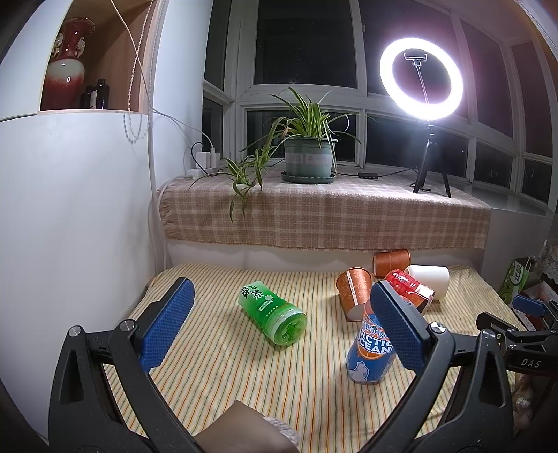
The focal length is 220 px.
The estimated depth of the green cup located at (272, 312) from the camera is 292 mm.
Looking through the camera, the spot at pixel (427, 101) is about 420 mm away.
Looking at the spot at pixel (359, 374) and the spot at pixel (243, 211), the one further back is the spot at pixel (243, 211).
